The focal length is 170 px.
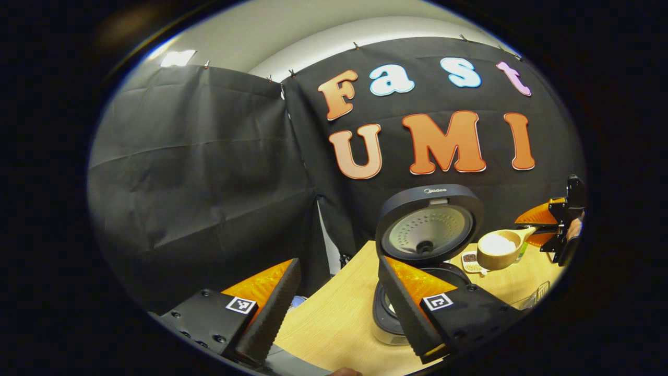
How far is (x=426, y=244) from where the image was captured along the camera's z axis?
1.058 feet

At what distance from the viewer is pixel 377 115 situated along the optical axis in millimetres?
770

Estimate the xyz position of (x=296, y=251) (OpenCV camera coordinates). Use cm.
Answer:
(-24.9, 46.6, 100.1)

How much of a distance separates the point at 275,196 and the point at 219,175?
35.5 centimetres

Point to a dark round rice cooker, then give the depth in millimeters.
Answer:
(429,230), 303 millimeters

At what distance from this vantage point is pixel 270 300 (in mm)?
72

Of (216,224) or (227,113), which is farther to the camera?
(227,113)

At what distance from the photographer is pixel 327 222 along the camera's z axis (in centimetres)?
122.6

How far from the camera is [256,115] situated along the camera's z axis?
850 mm

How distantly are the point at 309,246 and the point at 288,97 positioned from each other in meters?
1.296

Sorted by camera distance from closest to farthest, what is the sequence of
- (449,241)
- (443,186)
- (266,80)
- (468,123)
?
(443,186) < (449,241) < (468,123) < (266,80)

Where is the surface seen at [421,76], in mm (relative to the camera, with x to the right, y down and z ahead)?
(433, -640, 563)

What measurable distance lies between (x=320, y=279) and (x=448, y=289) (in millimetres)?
1455

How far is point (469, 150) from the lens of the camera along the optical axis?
1.767ft

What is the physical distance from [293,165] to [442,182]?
0.889 metres

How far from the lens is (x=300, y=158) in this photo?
1150 millimetres

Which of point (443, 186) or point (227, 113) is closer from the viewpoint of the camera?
point (443, 186)

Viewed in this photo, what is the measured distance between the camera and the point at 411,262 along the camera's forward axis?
362mm

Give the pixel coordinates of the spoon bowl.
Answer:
(497, 250)
